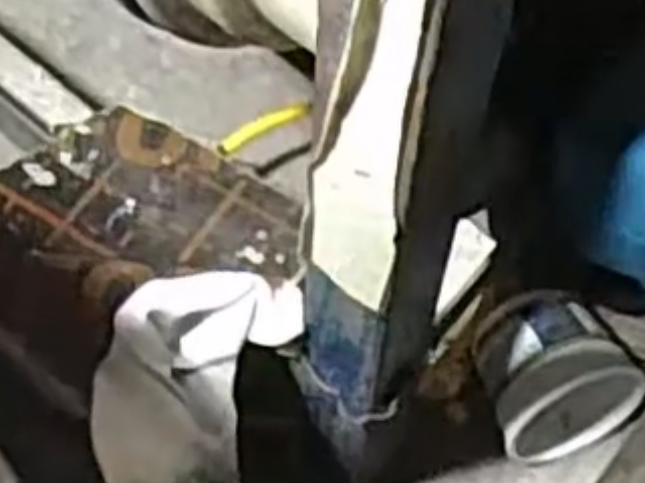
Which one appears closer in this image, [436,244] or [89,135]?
[436,244]

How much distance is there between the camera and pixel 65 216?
68.9 cm

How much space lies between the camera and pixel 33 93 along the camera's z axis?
0.801m

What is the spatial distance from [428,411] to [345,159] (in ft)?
1.238

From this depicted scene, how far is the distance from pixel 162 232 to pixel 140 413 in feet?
0.372

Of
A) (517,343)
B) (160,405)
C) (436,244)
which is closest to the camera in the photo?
(436,244)

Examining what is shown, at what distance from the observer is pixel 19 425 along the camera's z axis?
61.8 cm

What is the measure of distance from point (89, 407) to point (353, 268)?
0.549 ft

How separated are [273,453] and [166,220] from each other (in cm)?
17.8

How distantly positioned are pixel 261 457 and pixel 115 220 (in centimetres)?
18.5

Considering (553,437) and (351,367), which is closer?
(351,367)

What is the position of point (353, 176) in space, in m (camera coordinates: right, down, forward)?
(0.012, -0.024, 0.476)

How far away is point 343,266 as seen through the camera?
1.781 ft

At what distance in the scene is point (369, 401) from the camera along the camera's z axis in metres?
0.637

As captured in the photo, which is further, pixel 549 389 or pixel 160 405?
pixel 549 389

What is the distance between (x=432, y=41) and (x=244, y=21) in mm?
273

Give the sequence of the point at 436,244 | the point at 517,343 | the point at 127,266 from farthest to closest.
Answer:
the point at 517,343
the point at 127,266
the point at 436,244

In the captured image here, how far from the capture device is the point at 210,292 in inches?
24.82

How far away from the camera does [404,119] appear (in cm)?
42.1

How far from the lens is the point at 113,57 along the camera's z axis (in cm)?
97.1

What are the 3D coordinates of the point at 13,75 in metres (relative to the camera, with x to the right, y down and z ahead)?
(-0.195, -0.105, 0.809)

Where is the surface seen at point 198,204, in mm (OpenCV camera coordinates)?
(-67, -20, 687)

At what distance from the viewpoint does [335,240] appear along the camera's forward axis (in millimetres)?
535
